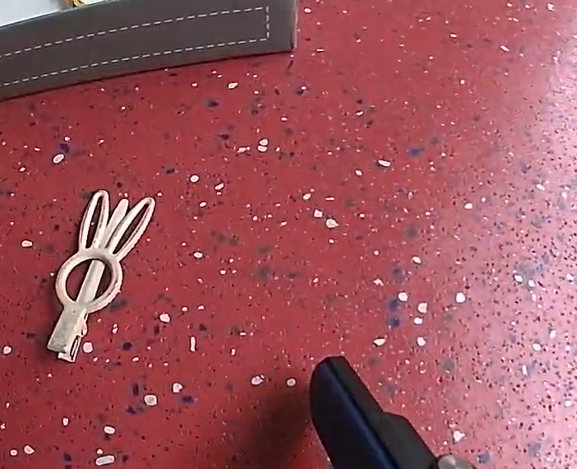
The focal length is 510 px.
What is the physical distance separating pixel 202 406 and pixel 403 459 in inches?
2.47

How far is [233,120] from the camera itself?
0.171 metres

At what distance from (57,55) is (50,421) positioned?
0.125m

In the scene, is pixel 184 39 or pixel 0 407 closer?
pixel 0 407

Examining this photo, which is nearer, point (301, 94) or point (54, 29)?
point (54, 29)

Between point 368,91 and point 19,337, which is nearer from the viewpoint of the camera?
point 19,337

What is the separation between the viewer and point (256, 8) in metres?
0.164

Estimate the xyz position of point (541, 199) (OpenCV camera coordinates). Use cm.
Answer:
(9.2, -1.2, 16.4)

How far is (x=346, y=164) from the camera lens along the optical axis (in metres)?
0.165

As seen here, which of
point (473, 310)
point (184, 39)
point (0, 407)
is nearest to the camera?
point (0, 407)

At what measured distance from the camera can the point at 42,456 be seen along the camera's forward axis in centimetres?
11.7

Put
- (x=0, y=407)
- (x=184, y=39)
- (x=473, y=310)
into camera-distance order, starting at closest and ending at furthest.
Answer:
(x=0, y=407) → (x=473, y=310) → (x=184, y=39)

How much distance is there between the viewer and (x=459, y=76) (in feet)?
0.616

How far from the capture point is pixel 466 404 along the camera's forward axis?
13.2 cm

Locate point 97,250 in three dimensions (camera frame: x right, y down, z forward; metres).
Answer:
(-0.055, 0.005, 0.140)

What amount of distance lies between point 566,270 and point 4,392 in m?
0.181

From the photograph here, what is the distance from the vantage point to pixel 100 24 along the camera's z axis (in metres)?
0.153

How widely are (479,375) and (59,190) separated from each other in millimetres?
145

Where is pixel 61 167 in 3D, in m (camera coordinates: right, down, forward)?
(-0.077, -0.023, 0.159)

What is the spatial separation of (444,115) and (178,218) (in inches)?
4.07

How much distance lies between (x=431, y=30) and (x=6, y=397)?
209 mm

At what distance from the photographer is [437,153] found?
0.170 meters

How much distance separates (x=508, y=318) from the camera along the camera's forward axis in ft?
0.474
